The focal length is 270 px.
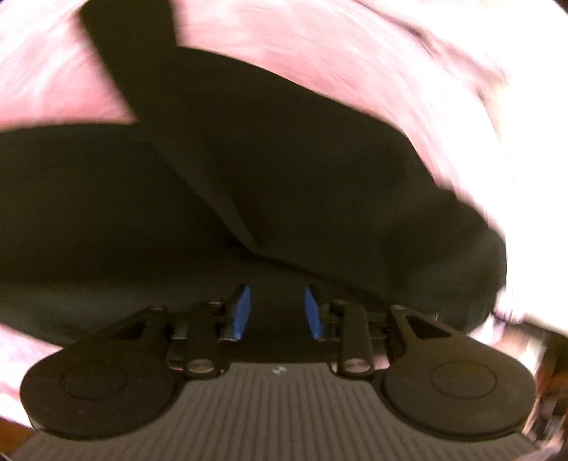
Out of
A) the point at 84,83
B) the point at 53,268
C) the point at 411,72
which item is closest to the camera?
the point at 53,268

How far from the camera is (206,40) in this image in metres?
0.252

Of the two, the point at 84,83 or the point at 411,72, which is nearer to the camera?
the point at 84,83

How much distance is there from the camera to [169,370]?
57 mm

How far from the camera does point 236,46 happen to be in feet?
0.881

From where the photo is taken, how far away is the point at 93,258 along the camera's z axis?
0.510ft

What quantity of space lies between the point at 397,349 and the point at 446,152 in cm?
49.6

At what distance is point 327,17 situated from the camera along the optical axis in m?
0.382

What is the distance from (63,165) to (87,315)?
114mm

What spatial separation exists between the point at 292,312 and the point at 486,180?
621mm

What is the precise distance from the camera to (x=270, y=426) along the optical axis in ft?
0.143

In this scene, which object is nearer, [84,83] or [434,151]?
[84,83]

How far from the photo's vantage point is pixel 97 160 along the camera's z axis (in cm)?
16.5

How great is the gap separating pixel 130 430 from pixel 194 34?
35.6 centimetres

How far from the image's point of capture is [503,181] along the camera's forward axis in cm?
58.8

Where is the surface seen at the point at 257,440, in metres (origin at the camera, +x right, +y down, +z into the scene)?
(-0.004, 0.040, 0.040)

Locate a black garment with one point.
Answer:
(270, 184)

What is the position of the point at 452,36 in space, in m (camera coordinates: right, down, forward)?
(0.565, -0.634, 0.554)

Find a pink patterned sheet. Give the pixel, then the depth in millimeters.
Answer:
(320, 53), 333 millimeters
